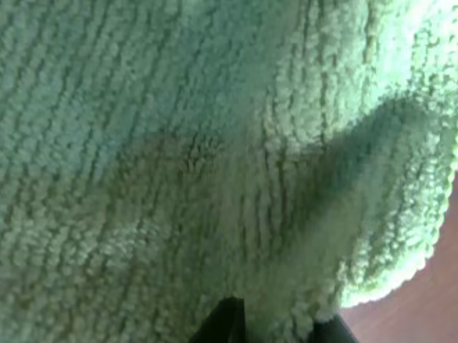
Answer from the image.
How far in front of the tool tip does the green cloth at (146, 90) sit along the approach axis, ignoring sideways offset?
About 2.6 cm

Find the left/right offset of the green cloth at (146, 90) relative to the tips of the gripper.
2.7 cm to the left

